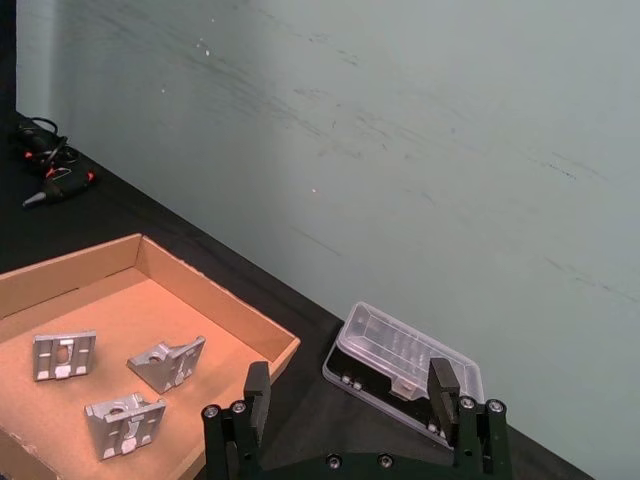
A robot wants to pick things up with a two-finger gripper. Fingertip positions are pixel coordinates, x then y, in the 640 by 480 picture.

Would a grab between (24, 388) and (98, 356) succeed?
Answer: Yes

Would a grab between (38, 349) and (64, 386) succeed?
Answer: Yes

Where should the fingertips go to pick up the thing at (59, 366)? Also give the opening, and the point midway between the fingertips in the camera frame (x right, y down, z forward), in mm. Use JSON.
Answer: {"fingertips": [[12, 371], [100, 361]], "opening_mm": 51, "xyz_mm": [-180, 87, 271]}

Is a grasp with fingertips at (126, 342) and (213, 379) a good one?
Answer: Yes

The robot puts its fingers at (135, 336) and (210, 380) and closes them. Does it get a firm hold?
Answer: Yes

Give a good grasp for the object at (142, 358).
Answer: [[146, 386], [176, 345]]

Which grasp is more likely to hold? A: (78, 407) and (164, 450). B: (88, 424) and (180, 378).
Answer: A

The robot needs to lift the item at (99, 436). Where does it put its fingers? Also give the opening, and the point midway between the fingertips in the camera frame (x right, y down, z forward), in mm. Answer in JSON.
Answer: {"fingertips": [[65, 421], [170, 448]], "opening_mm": 66, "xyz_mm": [-128, 124, 249]}

